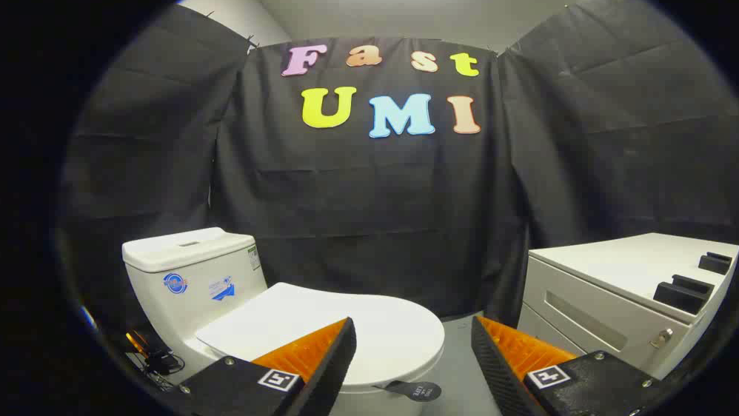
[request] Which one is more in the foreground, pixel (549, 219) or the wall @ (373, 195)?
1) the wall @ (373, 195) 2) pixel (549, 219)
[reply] 2)
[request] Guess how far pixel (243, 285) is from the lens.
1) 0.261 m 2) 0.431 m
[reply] 2)
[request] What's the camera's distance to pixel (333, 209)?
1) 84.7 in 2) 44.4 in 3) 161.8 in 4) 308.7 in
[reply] 2)
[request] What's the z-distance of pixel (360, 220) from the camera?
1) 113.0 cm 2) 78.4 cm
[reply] 1)
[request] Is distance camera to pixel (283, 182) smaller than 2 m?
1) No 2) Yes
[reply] 2)
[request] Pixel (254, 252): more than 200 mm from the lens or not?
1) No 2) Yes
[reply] 2)
